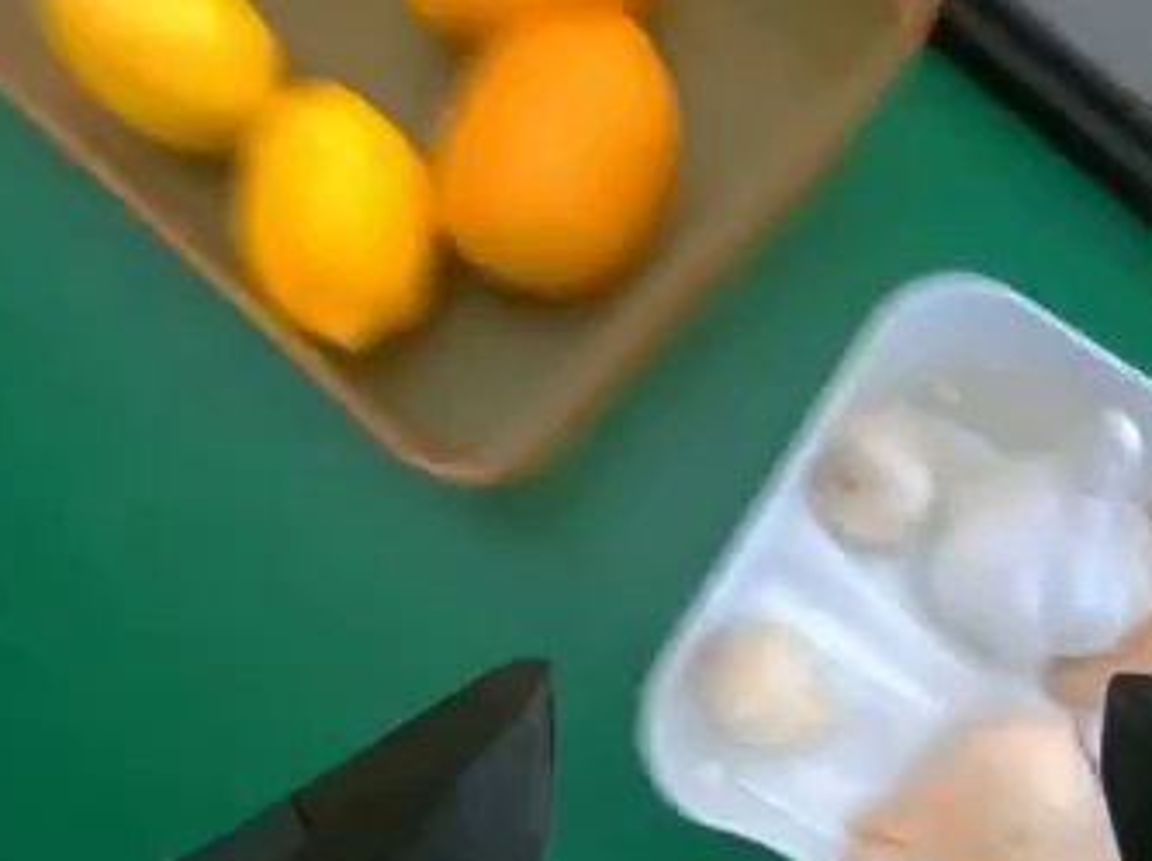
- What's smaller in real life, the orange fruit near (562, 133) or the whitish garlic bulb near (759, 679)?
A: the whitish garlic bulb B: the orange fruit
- A: the whitish garlic bulb
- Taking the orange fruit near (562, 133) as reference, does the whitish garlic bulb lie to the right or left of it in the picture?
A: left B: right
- B: right
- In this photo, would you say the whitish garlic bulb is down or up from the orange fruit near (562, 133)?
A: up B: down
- B: down
